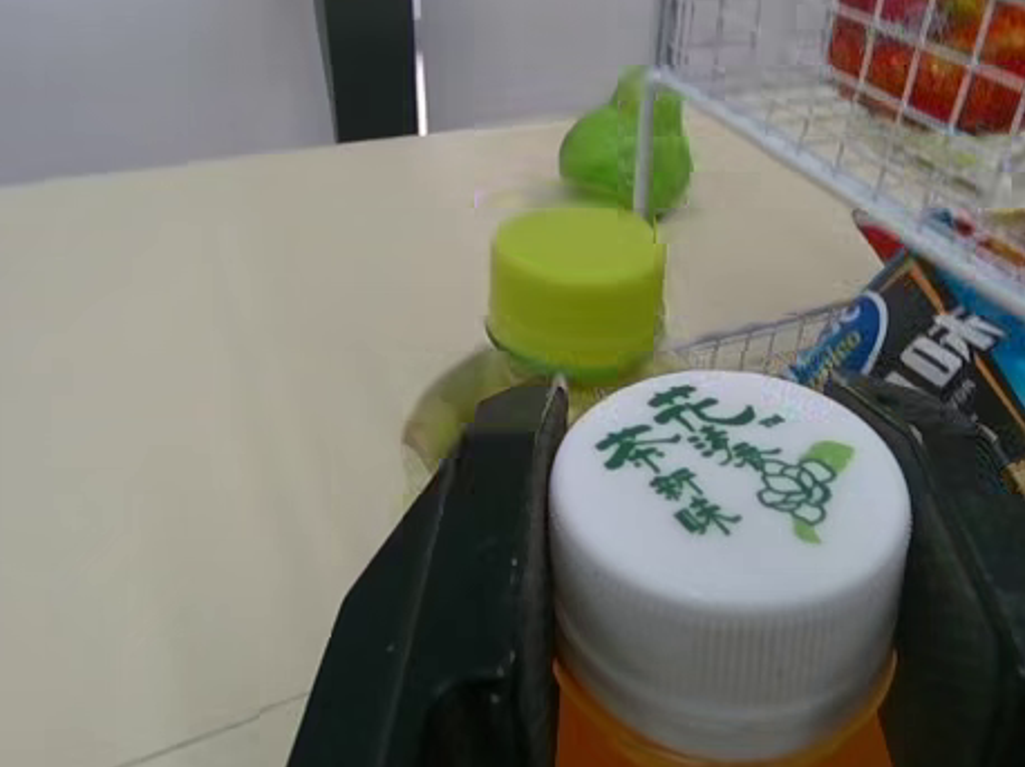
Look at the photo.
If you crop this photo from the top edge downward, is the white cap at x=730, y=510 the last of the two to be cut away, compared with the green fruit at x=600, y=146?
Answer:
yes
Relative to the white cap at x=730, y=510, is steering to the right a move away from or toward it?
Answer:
toward
Suppose the picture is drawn on a screen starting at its bottom row. Which shows up first, the green fruit at x=600, y=146 or the white cap at x=730, y=510?
Answer:
the white cap
